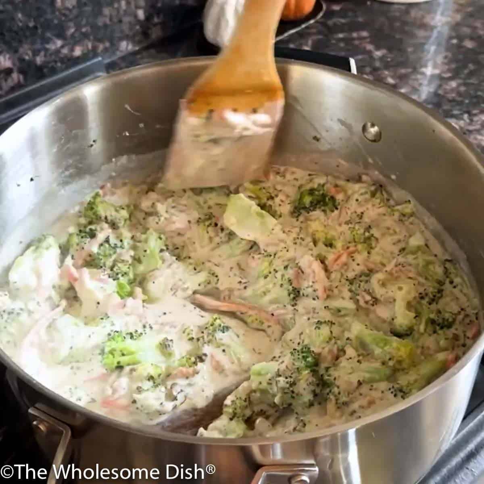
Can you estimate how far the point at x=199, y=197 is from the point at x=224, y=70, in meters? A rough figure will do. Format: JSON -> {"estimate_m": 0.10}
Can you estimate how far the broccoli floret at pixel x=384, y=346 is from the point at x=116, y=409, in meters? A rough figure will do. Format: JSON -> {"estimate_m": 0.15}
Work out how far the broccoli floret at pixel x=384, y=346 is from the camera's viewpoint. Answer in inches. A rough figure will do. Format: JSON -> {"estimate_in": 23}
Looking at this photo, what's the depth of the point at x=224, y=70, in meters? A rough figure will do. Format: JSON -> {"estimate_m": 0.61}
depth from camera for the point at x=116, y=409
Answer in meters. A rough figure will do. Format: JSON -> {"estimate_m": 0.56}
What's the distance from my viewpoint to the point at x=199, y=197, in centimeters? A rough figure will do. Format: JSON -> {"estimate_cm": 68}
